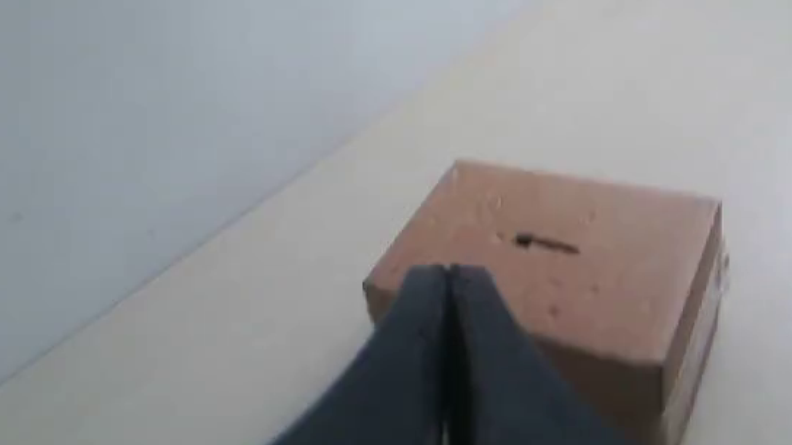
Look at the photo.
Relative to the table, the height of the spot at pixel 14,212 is 0.131 m.
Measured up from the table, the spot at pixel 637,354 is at 0.108 m.
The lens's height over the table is 0.428 m.
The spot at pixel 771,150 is 0.000 m above the table.
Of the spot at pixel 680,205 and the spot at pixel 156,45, the spot at pixel 156,45 is higher.
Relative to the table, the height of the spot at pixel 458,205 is 0.106 m.
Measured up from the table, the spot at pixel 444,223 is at 0.106 m.
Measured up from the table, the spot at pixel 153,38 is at 0.206 m.
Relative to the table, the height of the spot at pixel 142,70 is 0.185 m.
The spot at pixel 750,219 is 0.000 m above the table.
